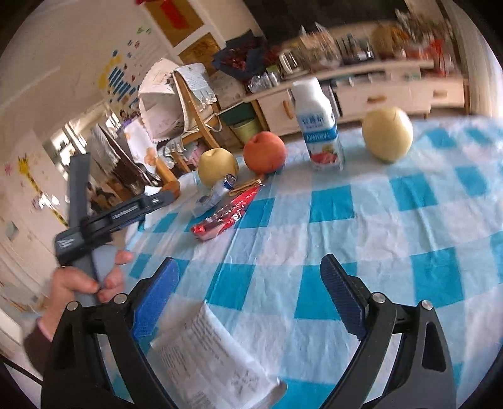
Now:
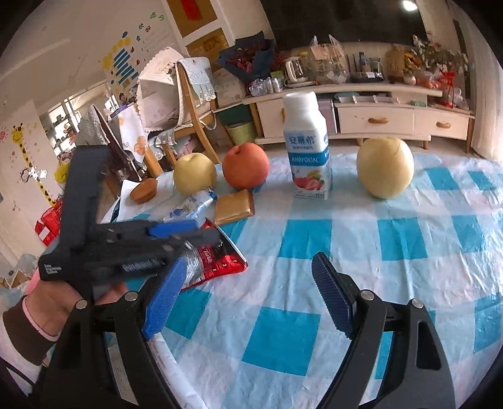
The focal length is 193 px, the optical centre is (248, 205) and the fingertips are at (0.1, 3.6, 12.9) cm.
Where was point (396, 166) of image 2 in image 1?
[398, 130]
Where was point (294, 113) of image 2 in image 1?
[302, 98]
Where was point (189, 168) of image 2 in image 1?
[213, 161]
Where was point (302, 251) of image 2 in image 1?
[329, 215]
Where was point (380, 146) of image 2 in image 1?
[381, 116]
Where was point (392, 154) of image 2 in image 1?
[393, 120]
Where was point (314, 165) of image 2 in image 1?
[327, 140]
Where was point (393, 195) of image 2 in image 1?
[399, 157]
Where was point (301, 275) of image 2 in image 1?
[333, 234]
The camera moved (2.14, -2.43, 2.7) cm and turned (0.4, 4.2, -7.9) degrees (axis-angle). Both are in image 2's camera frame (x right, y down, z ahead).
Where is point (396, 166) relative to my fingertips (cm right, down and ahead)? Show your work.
In image 1: (398, 130)
Lens distortion: too large to triangulate
Depth by eye ≈ 16.4 cm
Right of the camera ≈ 16.5 cm
Down from the camera ≈ -4.3 cm
Offset = (right, down, depth) - fingertips = (16.5, -4.3, 16.4) - (0.1, 3.6, 12.9) = (16.4, -7.9, 3.5) cm
Would closing now pinch that exact spot? no
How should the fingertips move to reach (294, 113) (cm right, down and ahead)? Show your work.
In image 1: (302, 98)
Lens distortion: too large to triangulate
Depth by eye ≈ 19.1 cm
Right of the camera ≈ 5.0 cm
Down from the camera ≈ -10.1 cm
Offset = (right, down, depth) - fingertips = (5.0, -10.1, 19.1) - (0.1, 3.6, 12.9) = (4.9, -13.7, 6.2) cm
Would closing now pinch that exact spot? no
